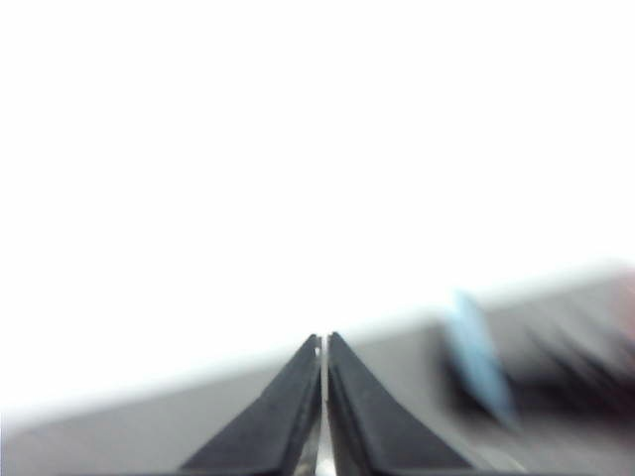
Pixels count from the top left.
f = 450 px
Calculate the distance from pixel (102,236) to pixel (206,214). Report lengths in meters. Around 0.161 meters, point to point.
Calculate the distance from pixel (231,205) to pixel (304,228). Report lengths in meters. Around 0.135 meters, point to point.
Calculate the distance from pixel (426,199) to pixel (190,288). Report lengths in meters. Around 0.459 meters, point to point.
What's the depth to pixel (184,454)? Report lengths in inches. 27.4 inches or so.
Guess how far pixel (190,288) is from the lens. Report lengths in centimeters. Close to 78.5 centimeters.
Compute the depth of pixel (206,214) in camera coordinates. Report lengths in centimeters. Maybe 74.8 centimeters.
